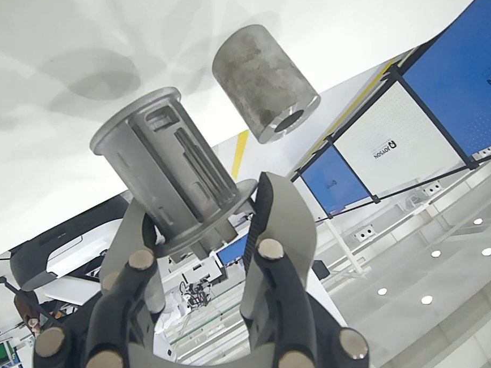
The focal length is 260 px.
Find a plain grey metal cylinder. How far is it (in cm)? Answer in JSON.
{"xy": [264, 83], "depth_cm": 12.8}
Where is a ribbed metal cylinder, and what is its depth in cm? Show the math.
Position in the image: (163, 168)
Opposite edges: (132, 103), (222, 244)
Size in pixels = √((222 - 132)² + (244 - 103)²) = 167 px
Real size ≈ 6.2 cm
Distance from the camera = focal length × real size / size in pixels = 260 × 6.2 / 167 = 9.7 cm
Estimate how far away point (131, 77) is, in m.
0.122
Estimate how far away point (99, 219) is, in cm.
129.3
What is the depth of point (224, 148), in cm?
205.8
